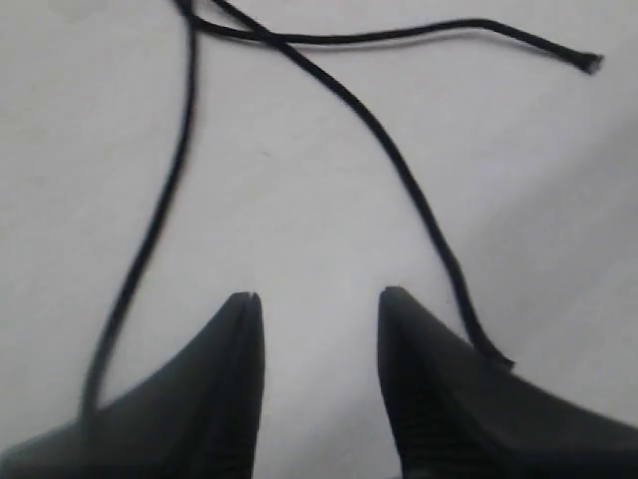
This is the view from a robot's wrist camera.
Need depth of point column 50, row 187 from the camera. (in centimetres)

Roughly 28.9 centimetres.

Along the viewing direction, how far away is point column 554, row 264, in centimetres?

Its depth is about 27.8 centimetres.

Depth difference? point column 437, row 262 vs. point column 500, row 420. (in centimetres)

Approximately 21.5 centimetres.

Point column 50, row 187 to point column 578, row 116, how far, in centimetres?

I'd say 33.0 centimetres.

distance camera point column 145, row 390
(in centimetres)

Depth: 7.4 centimetres.

